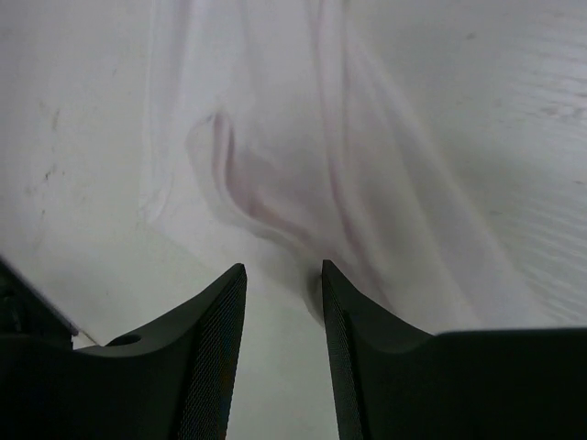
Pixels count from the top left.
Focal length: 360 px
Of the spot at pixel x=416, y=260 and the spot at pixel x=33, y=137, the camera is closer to the spot at pixel x=416, y=260.
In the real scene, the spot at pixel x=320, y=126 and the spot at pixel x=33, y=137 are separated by 26.7 centimeters, point to point.
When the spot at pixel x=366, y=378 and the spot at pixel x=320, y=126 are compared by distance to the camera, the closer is the spot at pixel x=366, y=378.
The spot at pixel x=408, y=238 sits 15.1 centimeters from the camera.
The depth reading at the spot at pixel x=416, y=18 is 13.5 centimeters.
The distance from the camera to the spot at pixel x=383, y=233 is 15.6 centimeters.
